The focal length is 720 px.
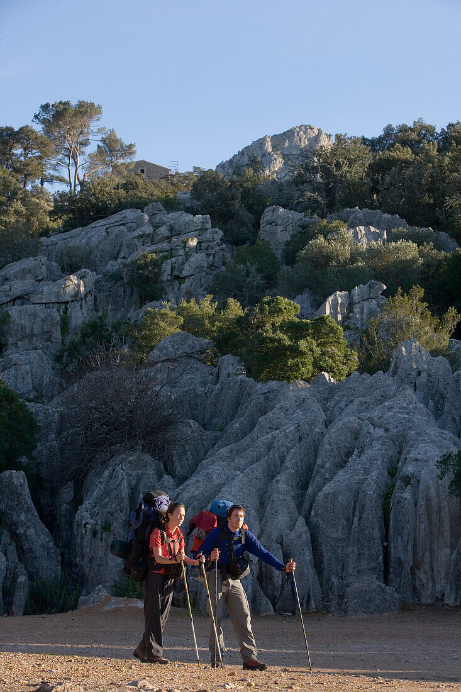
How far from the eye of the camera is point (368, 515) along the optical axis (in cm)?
1295

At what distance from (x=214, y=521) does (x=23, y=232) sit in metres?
41.8

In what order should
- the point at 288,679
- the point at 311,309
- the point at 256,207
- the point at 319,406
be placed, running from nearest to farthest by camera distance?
the point at 288,679 → the point at 319,406 → the point at 311,309 → the point at 256,207

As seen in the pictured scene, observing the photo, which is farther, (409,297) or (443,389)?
(409,297)

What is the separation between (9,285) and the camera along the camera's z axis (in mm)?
38188

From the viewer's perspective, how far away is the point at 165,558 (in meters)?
7.03

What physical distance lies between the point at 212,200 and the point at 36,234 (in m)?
12.9

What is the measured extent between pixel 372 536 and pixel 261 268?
28.9 meters

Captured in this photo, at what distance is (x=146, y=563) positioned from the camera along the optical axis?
7.21m

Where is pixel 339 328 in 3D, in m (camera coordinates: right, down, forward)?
(3.77, -0.60, 25.00)

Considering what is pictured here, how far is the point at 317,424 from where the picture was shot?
16.0 meters

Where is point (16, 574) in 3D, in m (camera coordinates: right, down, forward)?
(-4.73, 5.03, 15.95)

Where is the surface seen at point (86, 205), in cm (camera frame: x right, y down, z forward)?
(-1037, -1012, 5203)

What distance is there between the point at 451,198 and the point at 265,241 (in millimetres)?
11548

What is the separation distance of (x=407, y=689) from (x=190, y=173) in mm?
64496

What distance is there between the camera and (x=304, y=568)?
1257 centimetres

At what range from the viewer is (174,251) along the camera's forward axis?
1657 inches

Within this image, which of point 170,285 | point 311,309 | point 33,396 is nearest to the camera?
point 33,396

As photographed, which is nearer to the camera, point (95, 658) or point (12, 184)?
point (95, 658)

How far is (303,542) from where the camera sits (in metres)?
12.8

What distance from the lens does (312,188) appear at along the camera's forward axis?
49.2 metres

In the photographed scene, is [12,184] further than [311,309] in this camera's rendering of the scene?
Yes

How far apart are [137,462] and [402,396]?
21.9 feet
